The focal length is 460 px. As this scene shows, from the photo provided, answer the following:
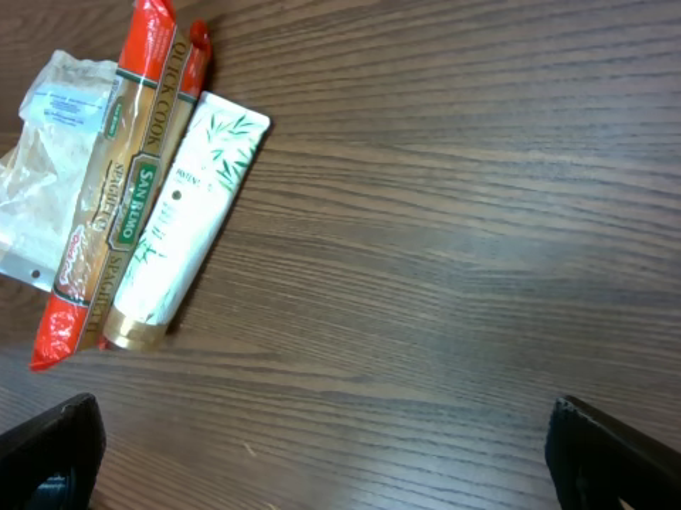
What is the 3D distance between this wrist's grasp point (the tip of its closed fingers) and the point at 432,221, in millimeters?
231

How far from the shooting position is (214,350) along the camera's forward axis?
0.383 metres

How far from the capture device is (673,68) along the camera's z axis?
0.841 feet

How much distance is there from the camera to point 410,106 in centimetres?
31.3

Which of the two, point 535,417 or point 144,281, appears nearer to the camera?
point 535,417

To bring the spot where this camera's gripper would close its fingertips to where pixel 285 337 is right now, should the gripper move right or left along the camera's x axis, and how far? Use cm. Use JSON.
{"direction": "left", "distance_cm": 3.9}

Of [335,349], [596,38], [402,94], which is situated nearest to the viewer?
[596,38]

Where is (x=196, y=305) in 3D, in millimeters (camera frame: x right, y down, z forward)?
(-124, 43, 389)

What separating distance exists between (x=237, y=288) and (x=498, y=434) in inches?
8.56

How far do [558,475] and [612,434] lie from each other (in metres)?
0.023

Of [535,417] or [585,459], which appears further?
[535,417]

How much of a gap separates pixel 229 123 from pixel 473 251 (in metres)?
0.205

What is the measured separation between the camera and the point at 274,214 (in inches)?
14.03

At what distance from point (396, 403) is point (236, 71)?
0.932 feet

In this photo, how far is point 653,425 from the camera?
10.36 inches

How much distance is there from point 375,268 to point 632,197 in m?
0.159

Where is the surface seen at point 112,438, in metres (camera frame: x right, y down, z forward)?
(-0.220, 0.177, 0.432)

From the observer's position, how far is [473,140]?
0.298 m

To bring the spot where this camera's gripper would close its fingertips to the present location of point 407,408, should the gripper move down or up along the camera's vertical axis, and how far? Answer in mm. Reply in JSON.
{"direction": "down", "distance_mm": 71}

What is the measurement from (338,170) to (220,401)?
8.43 inches

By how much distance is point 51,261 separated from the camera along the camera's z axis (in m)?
0.423

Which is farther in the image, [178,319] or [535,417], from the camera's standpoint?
[178,319]

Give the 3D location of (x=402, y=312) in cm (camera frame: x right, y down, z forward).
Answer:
(4.2, 3.9, 31.9)

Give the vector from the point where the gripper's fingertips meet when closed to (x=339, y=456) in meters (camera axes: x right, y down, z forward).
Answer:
(0.003, 0.115, 0.245)

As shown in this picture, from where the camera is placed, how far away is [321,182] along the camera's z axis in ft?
1.117

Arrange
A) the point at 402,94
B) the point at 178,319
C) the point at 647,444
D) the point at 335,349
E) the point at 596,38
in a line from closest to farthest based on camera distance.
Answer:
the point at 647,444
the point at 596,38
the point at 402,94
the point at 335,349
the point at 178,319

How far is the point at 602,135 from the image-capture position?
0.270 metres
